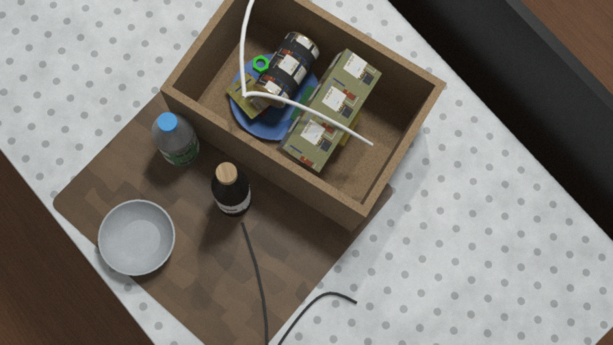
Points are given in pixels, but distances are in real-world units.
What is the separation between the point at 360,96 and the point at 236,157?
255 mm

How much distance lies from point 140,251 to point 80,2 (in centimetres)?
49.2

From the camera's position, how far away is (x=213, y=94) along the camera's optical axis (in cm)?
117.5

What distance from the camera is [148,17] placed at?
1207 mm

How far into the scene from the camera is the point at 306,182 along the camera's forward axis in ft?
3.26

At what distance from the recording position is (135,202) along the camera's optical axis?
3.578 ft

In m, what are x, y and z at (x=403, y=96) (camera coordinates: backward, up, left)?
(-1.132, 0.136, -0.173)

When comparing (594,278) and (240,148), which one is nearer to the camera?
(240,148)

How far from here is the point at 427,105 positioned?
1.02m

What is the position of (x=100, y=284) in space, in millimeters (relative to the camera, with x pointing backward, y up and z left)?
(-1882, -332, 610)

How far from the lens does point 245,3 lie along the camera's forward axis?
1106 millimetres

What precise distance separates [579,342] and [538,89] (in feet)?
1.48

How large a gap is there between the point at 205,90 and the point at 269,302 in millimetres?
406

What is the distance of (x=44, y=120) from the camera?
1151 millimetres

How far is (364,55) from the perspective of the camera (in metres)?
1.07

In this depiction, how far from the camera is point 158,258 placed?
1092 millimetres

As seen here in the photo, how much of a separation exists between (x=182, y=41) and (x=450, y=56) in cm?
53.0

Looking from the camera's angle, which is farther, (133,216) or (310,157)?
(133,216)

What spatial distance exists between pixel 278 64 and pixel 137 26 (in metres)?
0.31

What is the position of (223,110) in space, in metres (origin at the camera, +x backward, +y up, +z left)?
(-1.170, 0.114, 0.153)
